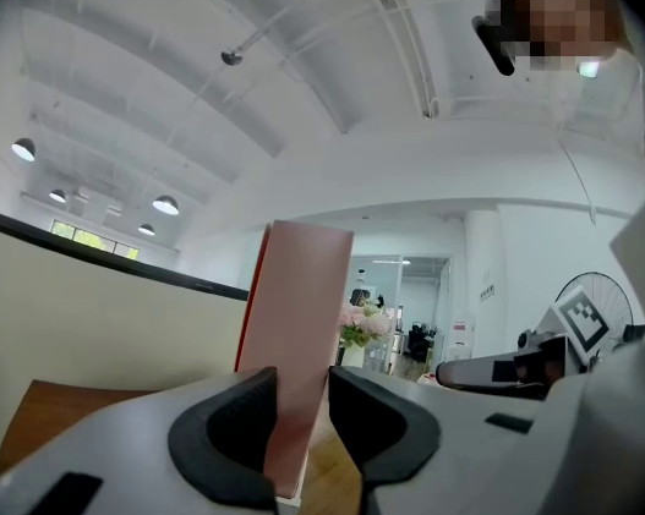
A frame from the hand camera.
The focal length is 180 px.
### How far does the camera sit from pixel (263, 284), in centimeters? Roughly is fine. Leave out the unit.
11

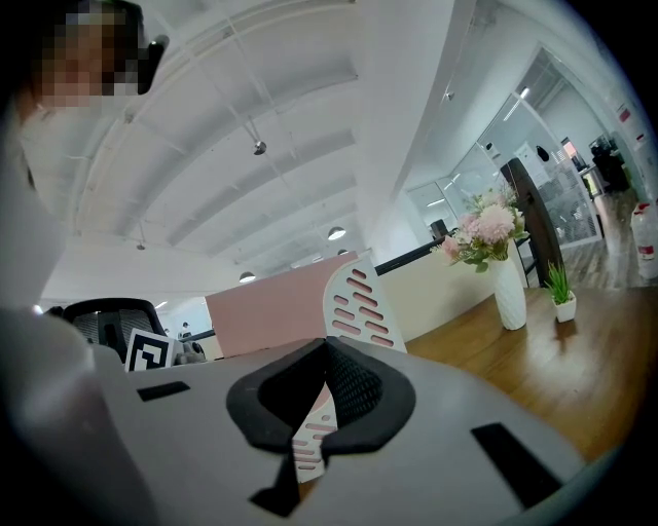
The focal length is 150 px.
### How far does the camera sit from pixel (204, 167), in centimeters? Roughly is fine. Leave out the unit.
202

